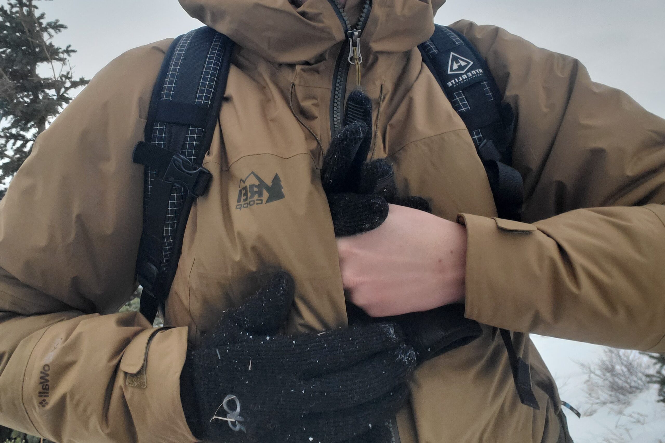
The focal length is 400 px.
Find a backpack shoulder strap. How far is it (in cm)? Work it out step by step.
Pixel: (487, 141)
Edges: (458, 32), (538, 408)
Size in pixels = sqrt((538 - 458)**2 + (408 - 32)**2) = 384 px
Actual size ~ 41.4 cm
Distance from the camera = focal length * actual size / size in pixels = 400 * 41.4 / 384 = 43.1 cm
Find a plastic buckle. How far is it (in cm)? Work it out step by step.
Pixel: (187, 175)
Edges: (169, 164), (207, 187)
Size in pixels = sqrt((207 - 169)**2 + (187 - 164)**2) = 44 px
Actual size ~ 4.2 cm
Distance from the camera = focal length * actual size / size in pixels = 400 * 4.2 / 44 = 38.2 cm
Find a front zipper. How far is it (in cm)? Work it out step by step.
Pixel: (338, 100)
Edges: (332, 0), (392, 442)
Size in pixels = sqrt((392 - 332)**2 + (442 - 0)**2) = 446 px
Actual size ~ 47.5 cm
Distance from the camera = focal length * actual size / size in pixels = 400 * 47.5 / 446 = 42.6 cm
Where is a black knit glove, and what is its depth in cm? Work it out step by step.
Pixel: (369, 211)
Edges: (349, 96), (441, 353)
Size in pixels = sqrt((441 - 349)**2 + (353 - 96)**2) = 273 px
Actual size ~ 24.6 cm
Distance from the camera = focal length * actual size / size in pixels = 400 * 24.6 / 273 = 36.0 cm
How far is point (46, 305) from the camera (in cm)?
40.8
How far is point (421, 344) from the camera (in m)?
0.36
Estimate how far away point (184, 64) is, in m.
0.41
